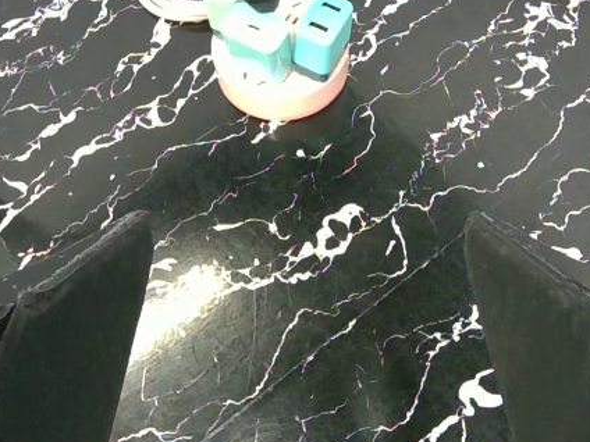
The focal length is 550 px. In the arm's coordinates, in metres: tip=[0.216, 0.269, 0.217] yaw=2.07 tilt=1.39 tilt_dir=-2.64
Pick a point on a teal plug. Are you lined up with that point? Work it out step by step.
Teal plug: pixel (324, 28)
Spot straight below the gripper: (319, 357)
Offset right in the image ≈ 0.007 m
Offset up in the image ≈ 0.184 m
Image right, in the arm's axes = (cos(yaw), sin(yaw)) = (cos(2.07), sin(2.07)) = (-0.479, 0.878)
Image up, in the arm's axes = (-sin(yaw), cos(yaw)) = (-0.878, -0.479)
Move = offset right × image right + offset up × image up = 0.007 × (-0.479, 0.878) + 0.184 × (-0.878, -0.479) = (-0.165, -0.082) m
New position = tip + move = (0.216, 0.269) + (-0.165, -0.082) = (0.051, 0.187) m
Length of the move = √((-0.165)² + (-0.082)²) = 0.184 m
Lined up (within 0.02 m)? 0.184 ≥ 0.02, so no
